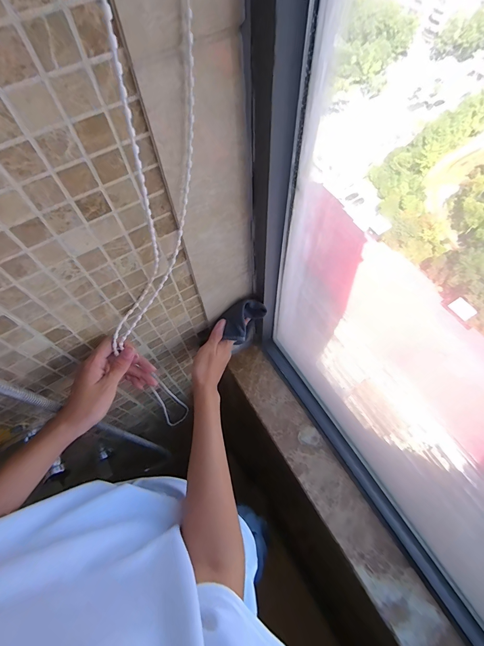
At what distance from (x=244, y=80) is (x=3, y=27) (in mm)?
165

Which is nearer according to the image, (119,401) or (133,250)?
(133,250)

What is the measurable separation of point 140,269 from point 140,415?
0.487 meters

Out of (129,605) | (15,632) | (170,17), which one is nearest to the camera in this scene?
(170,17)

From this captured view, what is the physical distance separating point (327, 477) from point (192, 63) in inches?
26.15

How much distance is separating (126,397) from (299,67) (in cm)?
58.8

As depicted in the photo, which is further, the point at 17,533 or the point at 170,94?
the point at 17,533

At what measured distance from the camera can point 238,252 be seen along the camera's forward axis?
45.0 centimetres

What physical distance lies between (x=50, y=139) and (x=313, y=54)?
21.0 cm

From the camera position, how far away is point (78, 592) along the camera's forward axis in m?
0.282

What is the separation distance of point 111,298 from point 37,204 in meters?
0.148

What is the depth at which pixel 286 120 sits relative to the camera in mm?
288

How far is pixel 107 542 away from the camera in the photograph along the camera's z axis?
355 millimetres

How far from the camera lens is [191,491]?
1.423 ft

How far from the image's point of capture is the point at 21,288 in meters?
0.308

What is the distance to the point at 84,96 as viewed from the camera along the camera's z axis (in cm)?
21.7

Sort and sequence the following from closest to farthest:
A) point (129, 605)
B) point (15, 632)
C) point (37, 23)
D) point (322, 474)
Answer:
1. point (37, 23)
2. point (15, 632)
3. point (129, 605)
4. point (322, 474)

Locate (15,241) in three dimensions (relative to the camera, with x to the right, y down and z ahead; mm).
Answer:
(-193, -69, 269)

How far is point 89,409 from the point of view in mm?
384

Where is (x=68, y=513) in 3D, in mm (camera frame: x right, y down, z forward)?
(-210, 231, 382)

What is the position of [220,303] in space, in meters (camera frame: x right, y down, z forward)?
(-0.037, -0.034, 0.541)

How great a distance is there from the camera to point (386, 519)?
585 millimetres
